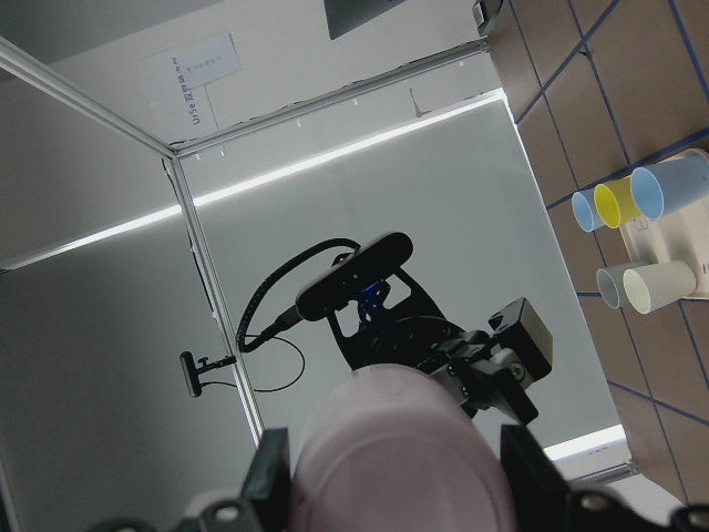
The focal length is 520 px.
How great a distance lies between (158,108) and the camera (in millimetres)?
2808

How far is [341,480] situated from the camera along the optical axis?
0.437 feet

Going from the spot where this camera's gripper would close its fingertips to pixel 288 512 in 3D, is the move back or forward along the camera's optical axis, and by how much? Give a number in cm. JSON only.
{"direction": "back", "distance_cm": 2.5}

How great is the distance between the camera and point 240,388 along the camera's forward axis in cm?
143.4

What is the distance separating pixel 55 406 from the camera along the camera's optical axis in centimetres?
260.0

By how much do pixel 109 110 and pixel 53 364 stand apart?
2.02 meters

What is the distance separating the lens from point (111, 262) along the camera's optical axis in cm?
261.6

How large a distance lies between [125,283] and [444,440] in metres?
2.74

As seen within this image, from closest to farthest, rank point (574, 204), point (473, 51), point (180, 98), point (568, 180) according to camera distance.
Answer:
1. point (574, 204)
2. point (568, 180)
3. point (473, 51)
4. point (180, 98)

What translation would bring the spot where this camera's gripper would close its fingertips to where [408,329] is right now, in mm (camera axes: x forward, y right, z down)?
(152, 19, -19)

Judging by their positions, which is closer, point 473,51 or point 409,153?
point 473,51

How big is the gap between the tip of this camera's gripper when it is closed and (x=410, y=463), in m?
0.03

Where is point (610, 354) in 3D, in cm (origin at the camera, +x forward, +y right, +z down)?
(125.4, 61.9, 21.4)

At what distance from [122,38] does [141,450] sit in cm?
220.2

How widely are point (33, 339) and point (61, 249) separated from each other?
0.48 metres

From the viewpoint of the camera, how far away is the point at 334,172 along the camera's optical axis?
250.9cm

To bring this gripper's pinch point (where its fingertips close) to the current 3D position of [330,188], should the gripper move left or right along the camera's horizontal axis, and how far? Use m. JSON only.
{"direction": "left", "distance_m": 0.139}

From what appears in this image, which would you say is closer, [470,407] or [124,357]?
[470,407]

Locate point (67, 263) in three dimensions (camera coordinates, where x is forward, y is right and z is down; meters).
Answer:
(2.632, -1.482, -0.014)

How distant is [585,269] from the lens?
1.24 metres

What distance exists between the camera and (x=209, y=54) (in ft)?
9.20

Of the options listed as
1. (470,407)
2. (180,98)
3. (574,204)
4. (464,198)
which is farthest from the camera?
(180,98)

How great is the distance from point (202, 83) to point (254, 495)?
9.822 feet

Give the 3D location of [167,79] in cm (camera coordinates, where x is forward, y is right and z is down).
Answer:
(281.1, -103.2, -102.0)

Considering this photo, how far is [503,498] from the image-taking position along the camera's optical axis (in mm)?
133

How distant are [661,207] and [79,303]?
2667mm

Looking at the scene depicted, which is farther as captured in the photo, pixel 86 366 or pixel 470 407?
pixel 86 366
